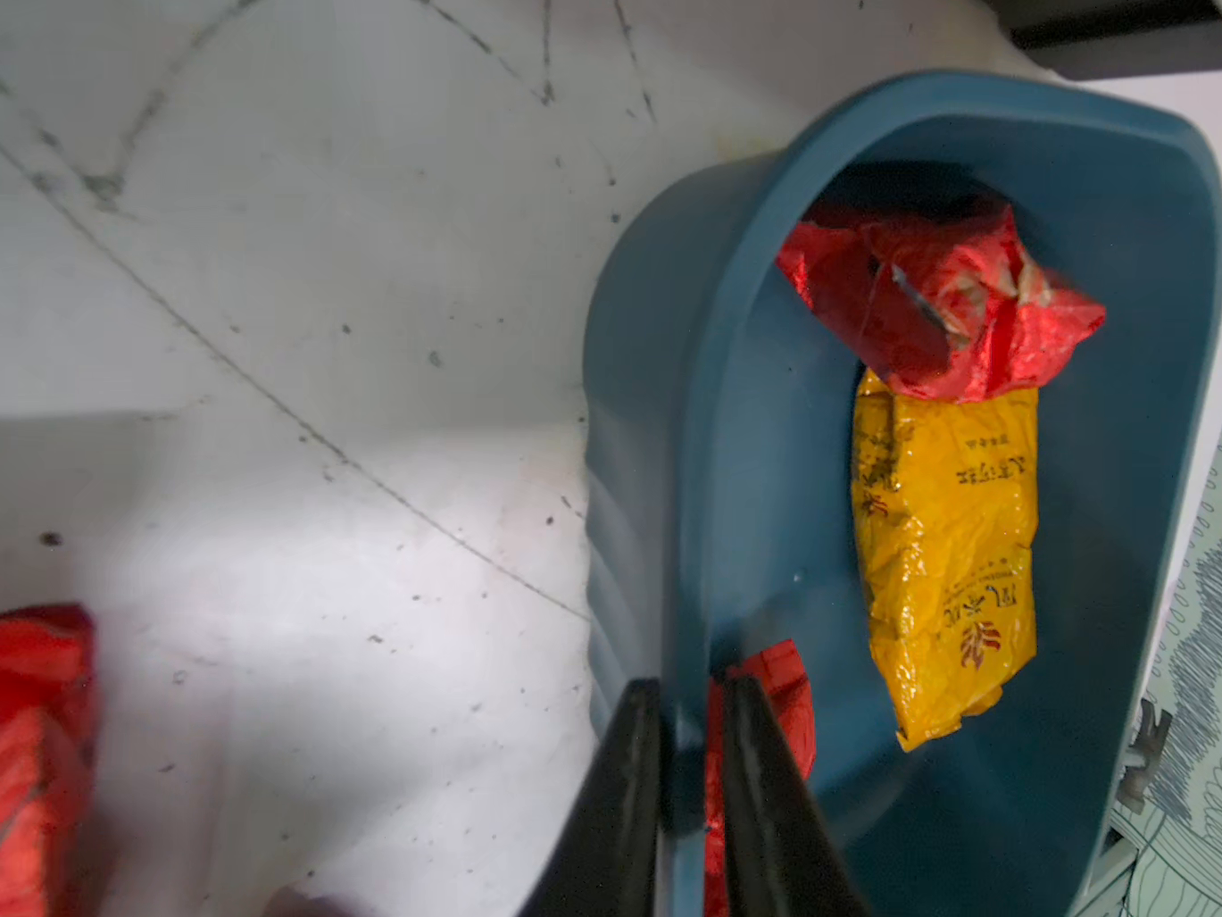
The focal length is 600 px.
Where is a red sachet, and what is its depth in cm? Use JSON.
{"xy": [938, 299], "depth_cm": 12.3}
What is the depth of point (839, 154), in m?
0.077
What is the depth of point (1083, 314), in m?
0.147
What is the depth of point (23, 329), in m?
0.089
